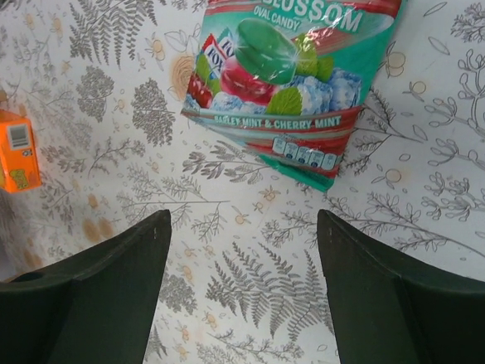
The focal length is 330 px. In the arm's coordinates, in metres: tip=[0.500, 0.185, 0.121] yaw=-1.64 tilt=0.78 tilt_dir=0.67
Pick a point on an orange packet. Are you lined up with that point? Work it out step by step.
Orange packet: pixel (9, 148)
Where the gripper would land if lowered vertically: (313, 172)
Error right in the picture ≈ -0.430 m
Error up in the picture ≈ -0.036 m, after correcting for the viewing angle (in raw pixels, the point is above the landing spot)
Picture right, in the arm's axes = (cos(yaw), sin(yaw)) = (cos(-1.64), sin(-1.64)) = (-0.069, -0.998)
Picture up, in the arm's axes = (-sin(yaw), cos(yaw)) = (0.998, -0.069)
Move = error right × picture right + error up × picture up = -0.430 × (-0.069, -0.998) + (-0.036) × (0.998, -0.069) = (-0.006, 0.432) m
Target = tip + move = (0.500, 0.185) + (-0.006, 0.432) = (0.494, 0.617) m
Length of the move = √((-0.006)² + 0.432²) = 0.432 m
Lined up (within 0.02 m)? 0.432 ≥ 0.02, so no
